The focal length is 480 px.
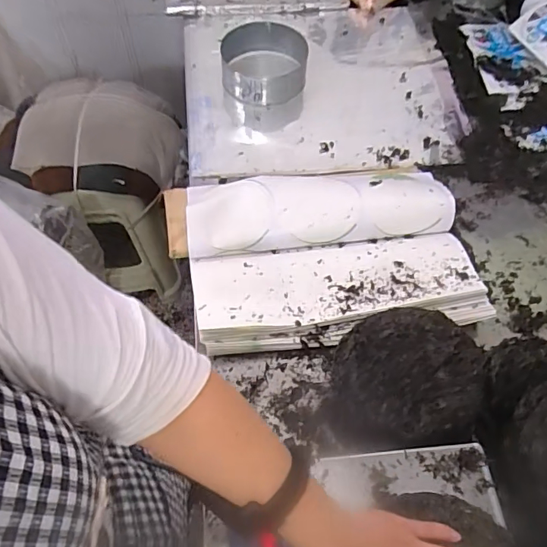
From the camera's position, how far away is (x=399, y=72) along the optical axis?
120.0 cm

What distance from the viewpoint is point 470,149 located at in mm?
1093

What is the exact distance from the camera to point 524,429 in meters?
0.61

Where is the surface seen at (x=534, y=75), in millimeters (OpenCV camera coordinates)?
(611, -452, 1211)

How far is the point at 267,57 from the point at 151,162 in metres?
0.37

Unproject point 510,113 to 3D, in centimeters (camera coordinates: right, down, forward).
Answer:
(53.6, -35.0, 115.6)

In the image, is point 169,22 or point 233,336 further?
point 169,22

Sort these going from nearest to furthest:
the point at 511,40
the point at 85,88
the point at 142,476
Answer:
the point at 142,476, the point at 511,40, the point at 85,88

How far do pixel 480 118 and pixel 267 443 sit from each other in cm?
104.9

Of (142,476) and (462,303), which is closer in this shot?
(142,476)

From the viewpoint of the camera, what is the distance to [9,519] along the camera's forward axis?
0.18 metres

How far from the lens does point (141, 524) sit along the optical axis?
0.39 metres

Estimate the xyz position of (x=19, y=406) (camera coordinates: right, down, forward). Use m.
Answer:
(-0.118, 0.062, 0.214)

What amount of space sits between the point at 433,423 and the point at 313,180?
1.731ft

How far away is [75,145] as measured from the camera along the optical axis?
126.0cm

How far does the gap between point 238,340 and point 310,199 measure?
0.985ft

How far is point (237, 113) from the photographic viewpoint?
1.17 metres

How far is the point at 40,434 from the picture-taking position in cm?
21.7

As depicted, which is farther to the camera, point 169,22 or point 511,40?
point 169,22

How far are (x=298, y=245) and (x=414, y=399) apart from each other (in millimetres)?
373

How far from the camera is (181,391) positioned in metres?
0.31

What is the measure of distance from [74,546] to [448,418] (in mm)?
515

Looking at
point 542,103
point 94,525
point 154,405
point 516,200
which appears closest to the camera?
point 94,525
